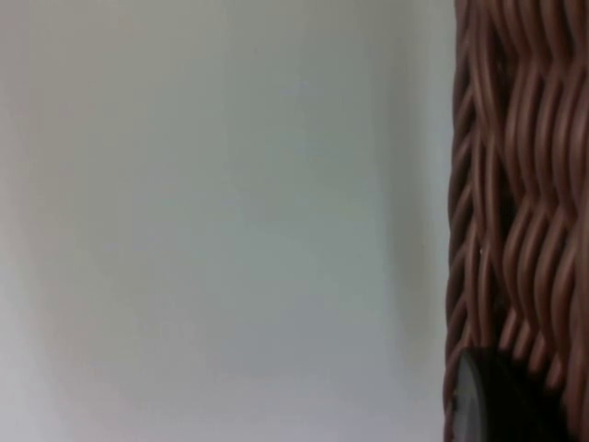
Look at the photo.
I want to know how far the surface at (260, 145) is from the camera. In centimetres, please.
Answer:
31.1cm.
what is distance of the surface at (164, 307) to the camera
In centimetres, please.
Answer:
30.1cm.
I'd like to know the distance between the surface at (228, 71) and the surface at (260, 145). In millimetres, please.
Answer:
42mm.
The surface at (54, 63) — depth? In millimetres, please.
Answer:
274mm.
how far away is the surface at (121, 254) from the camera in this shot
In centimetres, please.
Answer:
29.1cm.
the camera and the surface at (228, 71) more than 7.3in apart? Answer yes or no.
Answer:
Yes.
